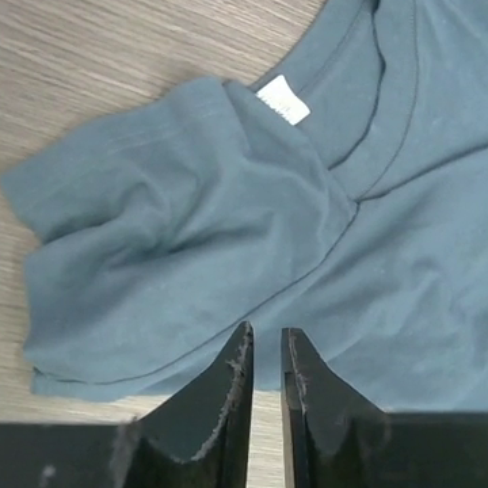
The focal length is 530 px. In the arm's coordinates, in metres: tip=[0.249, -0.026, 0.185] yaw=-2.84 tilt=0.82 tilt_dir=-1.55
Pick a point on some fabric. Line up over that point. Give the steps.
Fabric: pixel (480, 224)
Where the gripper would land: (190, 273)
Offset right in the picture ≈ 0.202 m
Offset up in the picture ≈ 0.027 m
Picture right, in the arm's axes = (cos(yaw), sin(yaw)) = (cos(-2.84), sin(-2.84)) = (-0.955, -0.297)
Picture up, in the arm's axes = (-sin(yaw), cos(yaw)) = (0.297, -0.955)
Move = offset right · picture right + offset up · picture up = 0.202 · (-0.955, -0.297) + 0.027 · (0.297, -0.955) = (-0.185, -0.086) m
Target = tip + move = (0.249, -0.026) + (-0.185, -0.086) = (0.064, -0.112) m
Length of the move = √((-0.185)² + (-0.086)²) = 0.204 m
Lined up to begin with (within 0.02 m)? 0.204 ≥ 0.02, so no
